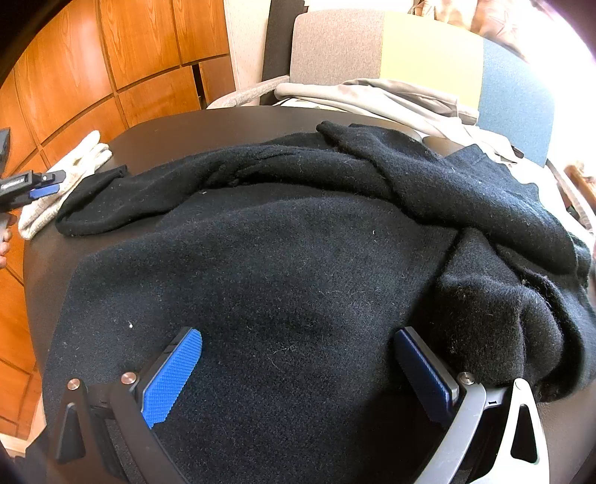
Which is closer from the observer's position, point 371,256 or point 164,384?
point 164,384

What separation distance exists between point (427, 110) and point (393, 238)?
2.281 feet

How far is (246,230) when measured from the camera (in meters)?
0.13

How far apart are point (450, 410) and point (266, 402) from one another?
7.4 cm

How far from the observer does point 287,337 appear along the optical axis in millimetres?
103

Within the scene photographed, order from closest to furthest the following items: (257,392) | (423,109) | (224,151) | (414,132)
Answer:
(257,392), (224,151), (414,132), (423,109)

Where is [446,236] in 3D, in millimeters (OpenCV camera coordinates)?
(101, -16, 133)

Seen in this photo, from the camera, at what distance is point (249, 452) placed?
7.0cm

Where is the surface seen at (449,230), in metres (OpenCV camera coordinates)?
(0.107, -0.021, 0.135)

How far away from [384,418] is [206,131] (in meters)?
0.41

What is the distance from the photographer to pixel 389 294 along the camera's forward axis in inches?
4.47

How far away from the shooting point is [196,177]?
0.18 metres

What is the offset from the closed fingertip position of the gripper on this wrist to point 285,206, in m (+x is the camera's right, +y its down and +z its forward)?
(-0.009, -0.069, 0.010)

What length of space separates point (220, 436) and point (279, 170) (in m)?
0.18

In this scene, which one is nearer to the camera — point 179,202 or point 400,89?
point 179,202

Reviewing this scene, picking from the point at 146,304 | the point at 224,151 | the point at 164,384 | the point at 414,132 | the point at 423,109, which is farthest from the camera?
the point at 423,109

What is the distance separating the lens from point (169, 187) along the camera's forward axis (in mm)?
176

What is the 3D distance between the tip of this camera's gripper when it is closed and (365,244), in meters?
0.06

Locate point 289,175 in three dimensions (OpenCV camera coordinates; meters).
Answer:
(-0.007, -0.065, 0.169)

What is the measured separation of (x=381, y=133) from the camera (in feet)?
0.68

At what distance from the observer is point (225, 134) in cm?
29.3

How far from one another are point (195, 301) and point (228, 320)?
22mm

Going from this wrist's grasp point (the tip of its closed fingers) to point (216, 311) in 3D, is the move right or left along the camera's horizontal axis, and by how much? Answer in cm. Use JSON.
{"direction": "left", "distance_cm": 4.3}

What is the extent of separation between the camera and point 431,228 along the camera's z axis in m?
0.14

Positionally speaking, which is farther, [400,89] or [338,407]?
[400,89]

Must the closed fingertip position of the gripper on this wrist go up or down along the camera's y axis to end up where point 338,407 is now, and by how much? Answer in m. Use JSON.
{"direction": "down", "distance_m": 0.028}

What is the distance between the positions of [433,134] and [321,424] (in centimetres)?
65.7
